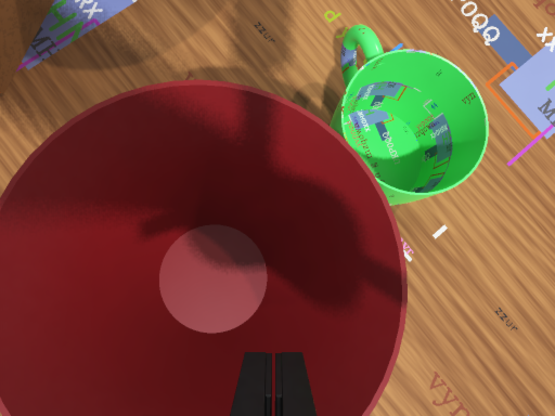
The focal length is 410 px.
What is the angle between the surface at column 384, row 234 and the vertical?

28 degrees.

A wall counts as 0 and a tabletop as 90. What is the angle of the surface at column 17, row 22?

0 degrees.

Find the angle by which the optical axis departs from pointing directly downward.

10 degrees.

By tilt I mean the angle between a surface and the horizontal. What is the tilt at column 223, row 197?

61 degrees.

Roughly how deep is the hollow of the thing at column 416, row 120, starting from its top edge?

2.6 in.

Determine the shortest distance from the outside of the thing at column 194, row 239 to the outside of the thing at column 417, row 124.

0.7 in.

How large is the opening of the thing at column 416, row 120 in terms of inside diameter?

3.0 in.

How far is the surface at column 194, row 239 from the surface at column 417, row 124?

6.5 in.

